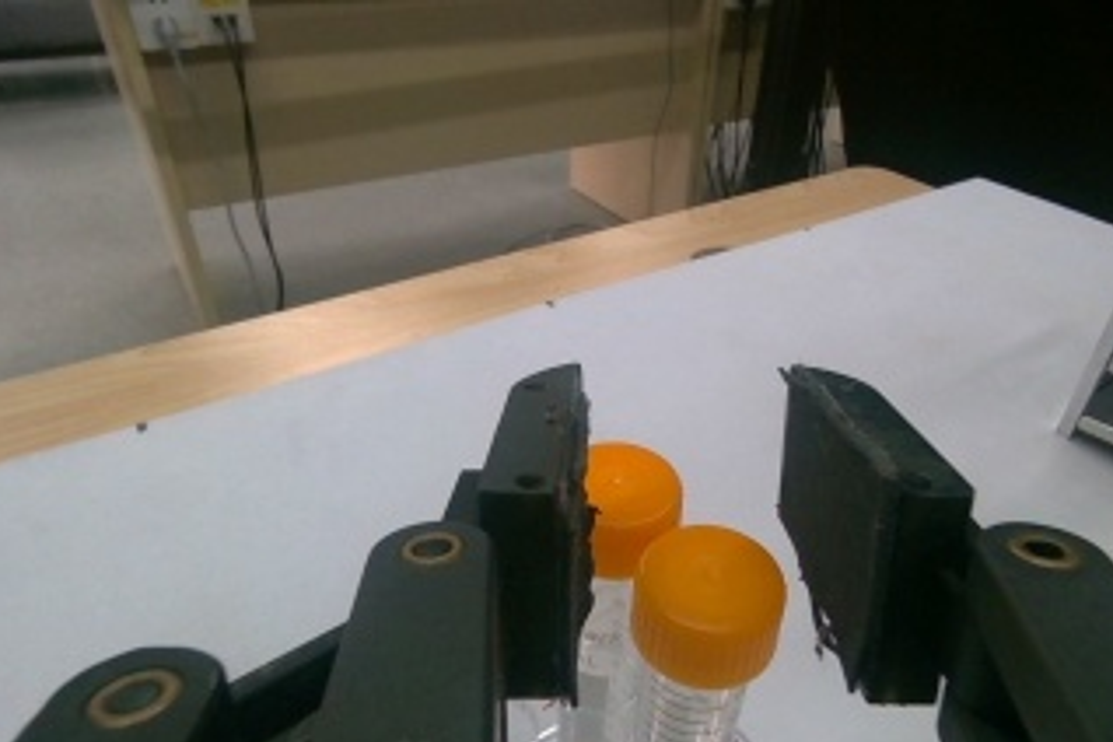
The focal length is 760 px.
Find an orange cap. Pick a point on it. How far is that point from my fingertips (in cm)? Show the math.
Where the fingertips would meet: at (676, 433), depth ≈ 11.2 cm
Orange cap: at (708, 586), depth ≈ 10.2 cm
Forward = object depth − fingertip depth = 10.2 − 11.2 = -1.0 cm
Right of the fingertips ≈ 0.3 cm
Down from the fingertips ≈ 2.0 cm
Total distance = √(forward² + right² + down²) = √((-1.0)² + 0.3² + 2.0²) = 2.3 cm
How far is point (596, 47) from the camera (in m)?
1.574
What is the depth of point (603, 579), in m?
0.117
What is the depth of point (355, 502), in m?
0.285
